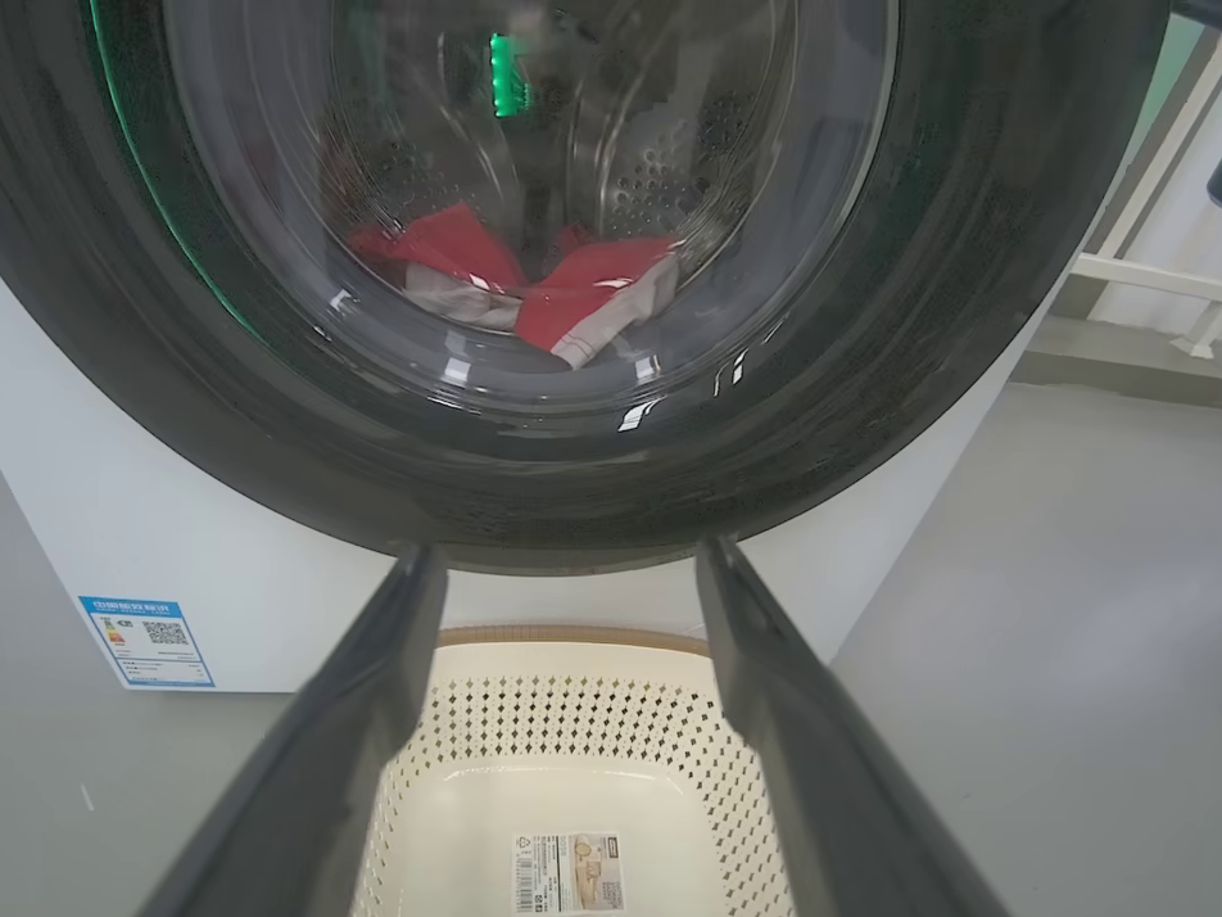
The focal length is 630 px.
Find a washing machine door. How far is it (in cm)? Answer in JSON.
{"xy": [489, 500], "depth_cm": 36.1}
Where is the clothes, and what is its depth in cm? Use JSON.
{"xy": [555, 288], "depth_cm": 41.7}
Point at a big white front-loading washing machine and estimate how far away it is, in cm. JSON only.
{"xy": [155, 514], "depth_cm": 40.0}
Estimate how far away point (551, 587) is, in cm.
46.6
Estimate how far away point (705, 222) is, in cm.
38.3
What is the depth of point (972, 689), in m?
0.635
